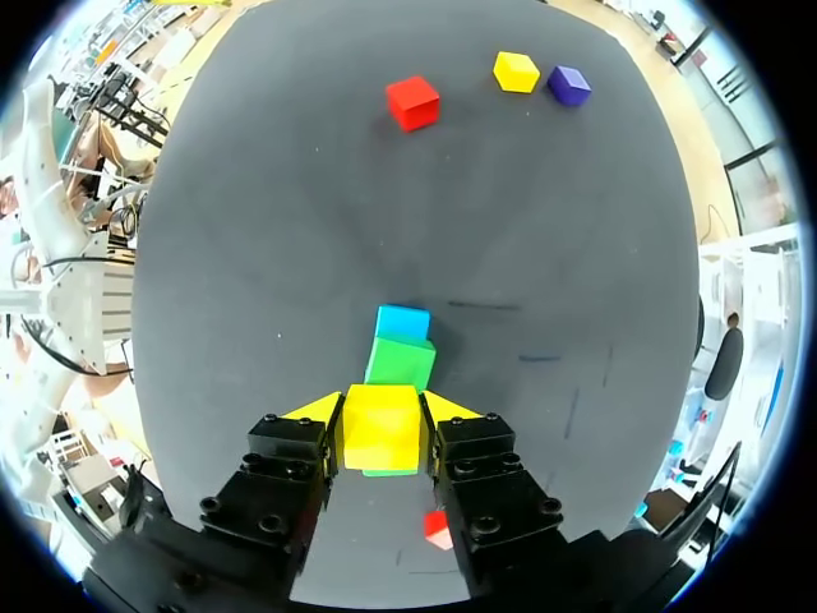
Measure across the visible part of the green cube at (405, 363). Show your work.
Actual span ≈ 2.9 cm
Opposite edges: (371, 358), (431, 367)
Span in pixels = sqrt((431 - 371)^2 + (367 - 358)^2) = 61 px
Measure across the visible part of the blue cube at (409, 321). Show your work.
Actual span ≈ 3.0 cm
Opposite edges: (377, 320), (429, 323)
Span in pixels = sqrt((429 - 377)^2 + (323 - 320)^2) = 52 px
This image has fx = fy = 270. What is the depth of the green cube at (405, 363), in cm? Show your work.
Depth = focal length * actual span / span in pixels = 270 * 2.9 / 61 = 12.8 cm
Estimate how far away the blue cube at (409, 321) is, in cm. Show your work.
Depth = focal length * actual span / span in pixels = 270 * 3.0 / 52 = 15.6 cm
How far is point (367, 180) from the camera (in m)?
0.185
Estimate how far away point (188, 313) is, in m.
0.197
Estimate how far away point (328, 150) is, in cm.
18.8
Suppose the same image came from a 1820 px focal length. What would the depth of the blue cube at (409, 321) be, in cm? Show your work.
Depth = focal length * actual span / span in pixels = 1820 * 3.0 / 52 = 105.0 cm
